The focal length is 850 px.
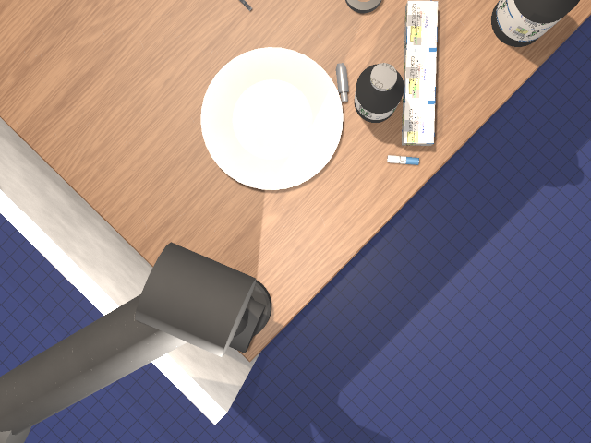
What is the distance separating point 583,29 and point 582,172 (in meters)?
0.335

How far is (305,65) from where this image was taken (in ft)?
3.897

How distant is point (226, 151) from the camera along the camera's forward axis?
47.16 inches

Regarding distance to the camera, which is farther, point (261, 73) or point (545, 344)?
point (545, 344)

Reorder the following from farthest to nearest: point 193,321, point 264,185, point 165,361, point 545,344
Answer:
point 545,344 → point 264,185 → point 165,361 → point 193,321

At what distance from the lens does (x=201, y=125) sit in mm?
1194

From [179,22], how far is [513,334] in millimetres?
1182

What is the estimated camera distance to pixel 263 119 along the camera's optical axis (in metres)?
1.203

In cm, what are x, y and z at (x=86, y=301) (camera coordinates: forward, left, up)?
(205.6, 50.7, -19.4)

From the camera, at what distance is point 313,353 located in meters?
2.029

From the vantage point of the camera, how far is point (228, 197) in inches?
47.67

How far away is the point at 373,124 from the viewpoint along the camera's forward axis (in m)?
1.199

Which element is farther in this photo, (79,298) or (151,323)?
(79,298)

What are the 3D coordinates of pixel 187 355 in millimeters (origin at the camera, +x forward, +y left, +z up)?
(1047, 133, -166)

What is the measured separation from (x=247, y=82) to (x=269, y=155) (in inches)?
4.24

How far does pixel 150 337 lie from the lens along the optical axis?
0.650 meters

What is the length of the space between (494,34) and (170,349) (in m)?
0.741

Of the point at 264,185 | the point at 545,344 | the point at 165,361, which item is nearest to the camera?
the point at 165,361

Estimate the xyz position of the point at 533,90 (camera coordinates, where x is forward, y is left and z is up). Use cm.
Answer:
(199.4, -55.9, 30.7)

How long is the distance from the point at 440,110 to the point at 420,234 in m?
0.845

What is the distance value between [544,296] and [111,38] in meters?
1.237

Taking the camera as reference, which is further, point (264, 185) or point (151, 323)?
point (264, 185)

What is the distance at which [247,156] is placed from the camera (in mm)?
1202
